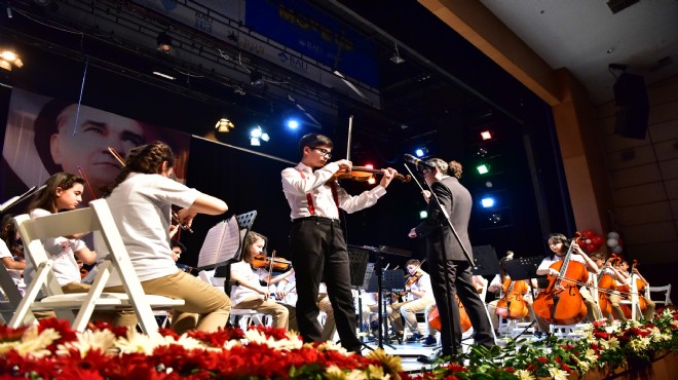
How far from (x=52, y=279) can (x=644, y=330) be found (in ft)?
13.3

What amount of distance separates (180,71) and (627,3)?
7.16 m

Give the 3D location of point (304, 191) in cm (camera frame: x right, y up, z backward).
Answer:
(-22, -1, -287)

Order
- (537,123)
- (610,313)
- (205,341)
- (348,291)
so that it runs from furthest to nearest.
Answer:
1. (537,123)
2. (610,313)
3. (348,291)
4. (205,341)

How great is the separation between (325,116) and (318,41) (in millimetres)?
2677

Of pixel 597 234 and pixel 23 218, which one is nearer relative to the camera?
pixel 23 218

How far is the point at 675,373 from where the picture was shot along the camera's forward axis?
12.0 feet

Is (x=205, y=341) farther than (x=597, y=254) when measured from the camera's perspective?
No

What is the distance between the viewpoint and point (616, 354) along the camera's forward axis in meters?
2.90

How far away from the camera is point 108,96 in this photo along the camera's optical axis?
8008mm

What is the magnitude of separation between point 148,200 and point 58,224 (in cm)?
38

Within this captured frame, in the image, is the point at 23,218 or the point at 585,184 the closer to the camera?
the point at 23,218

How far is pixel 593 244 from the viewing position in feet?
25.3

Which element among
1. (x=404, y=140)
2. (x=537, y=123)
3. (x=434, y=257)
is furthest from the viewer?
(x=404, y=140)

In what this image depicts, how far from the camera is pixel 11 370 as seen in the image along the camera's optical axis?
91cm

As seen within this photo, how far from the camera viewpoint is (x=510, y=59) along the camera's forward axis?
6.96m

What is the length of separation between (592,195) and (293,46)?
5855mm

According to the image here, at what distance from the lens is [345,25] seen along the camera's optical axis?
7.18 m

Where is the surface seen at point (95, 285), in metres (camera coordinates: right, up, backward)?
(-0.90, -0.35, -1.66)

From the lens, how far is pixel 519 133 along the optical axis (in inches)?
387

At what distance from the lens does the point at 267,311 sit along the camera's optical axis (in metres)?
4.35

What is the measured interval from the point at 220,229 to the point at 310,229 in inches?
29.0

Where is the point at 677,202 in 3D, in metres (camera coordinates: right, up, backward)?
(6.97, -0.26, -9.26)
